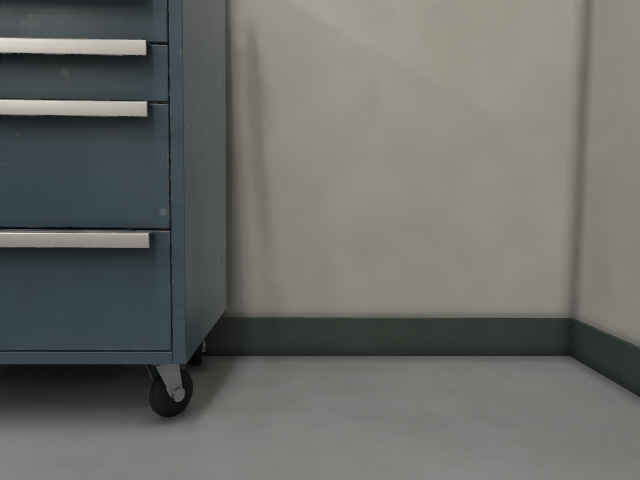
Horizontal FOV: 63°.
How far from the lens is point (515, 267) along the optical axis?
4.488 ft

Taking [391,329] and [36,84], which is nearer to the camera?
[36,84]

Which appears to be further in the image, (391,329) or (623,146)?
(391,329)

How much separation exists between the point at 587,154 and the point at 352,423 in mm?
904

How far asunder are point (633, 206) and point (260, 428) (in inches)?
35.72

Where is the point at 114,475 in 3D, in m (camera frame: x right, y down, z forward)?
(-0.299, 0.343, 0.762)

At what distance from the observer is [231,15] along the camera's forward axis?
1.300m

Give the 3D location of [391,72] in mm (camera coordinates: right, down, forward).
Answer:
(181, -423, 1322)

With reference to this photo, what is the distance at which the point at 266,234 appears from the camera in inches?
52.85

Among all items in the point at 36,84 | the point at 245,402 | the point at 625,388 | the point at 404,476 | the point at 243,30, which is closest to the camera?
the point at 404,476

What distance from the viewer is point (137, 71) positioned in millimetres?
842

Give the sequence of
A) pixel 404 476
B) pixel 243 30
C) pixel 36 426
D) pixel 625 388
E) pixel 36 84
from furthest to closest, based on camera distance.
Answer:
pixel 243 30 > pixel 625 388 > pixel 36 426 > pixel 36 84 > pixel 404 476

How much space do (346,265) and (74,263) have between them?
684mm

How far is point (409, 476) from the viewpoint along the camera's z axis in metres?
0.767

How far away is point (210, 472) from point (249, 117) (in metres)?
0.852

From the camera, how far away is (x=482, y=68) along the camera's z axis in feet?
4.355

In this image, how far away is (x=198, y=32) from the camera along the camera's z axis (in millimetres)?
964

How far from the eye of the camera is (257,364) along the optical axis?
1.285m

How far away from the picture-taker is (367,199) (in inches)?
52.89

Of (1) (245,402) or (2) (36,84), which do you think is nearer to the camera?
(2) (36,84)

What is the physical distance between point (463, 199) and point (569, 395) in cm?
52.3

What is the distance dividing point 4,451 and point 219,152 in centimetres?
71.2

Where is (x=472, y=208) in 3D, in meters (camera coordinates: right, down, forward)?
(0.395, -0.082, 1.353)
